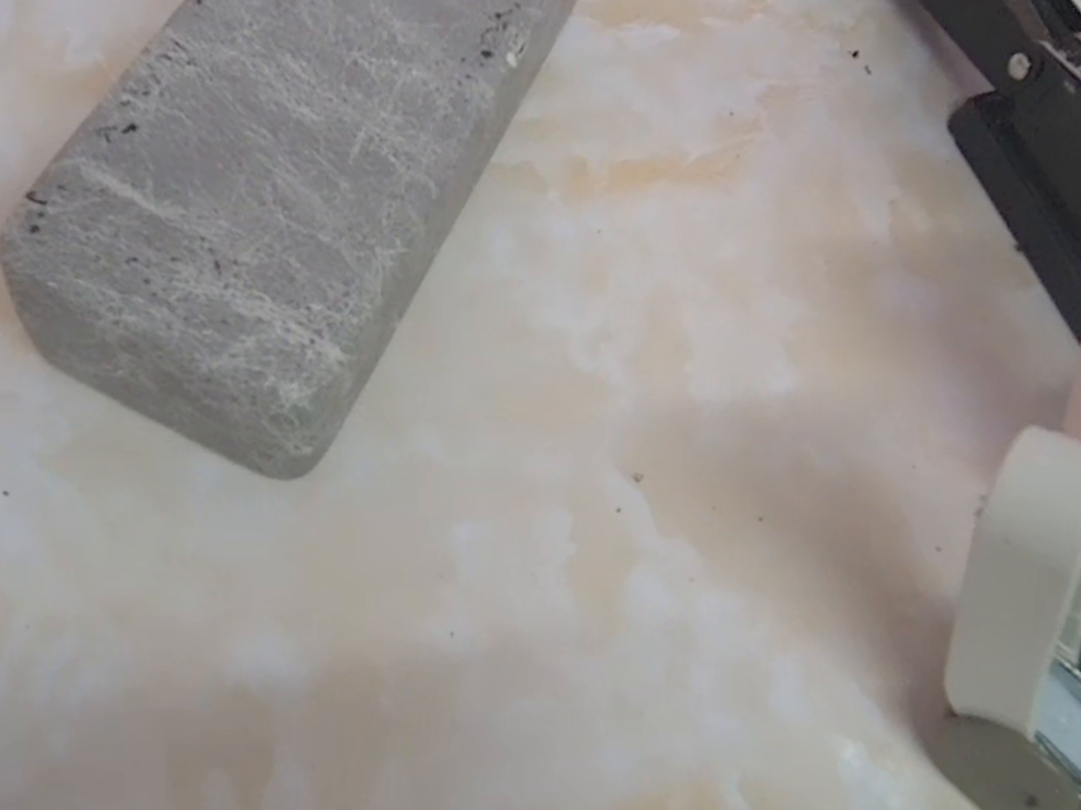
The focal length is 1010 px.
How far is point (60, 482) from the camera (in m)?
0.198
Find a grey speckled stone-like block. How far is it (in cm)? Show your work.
Position in the image: (232, 222)
Edge pixels: (166, 26), (467, 192)
Apparent size = √((467 - 166)² + (192 - 26)²) = 344 px
Physical size ≈ 6.7 cm
Distance from the camera = focal length · physical size / apparent size = 1010 · 6.7 / 344 = 19.7 cm
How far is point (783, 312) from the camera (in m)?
0.242
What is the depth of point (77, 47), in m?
0.241
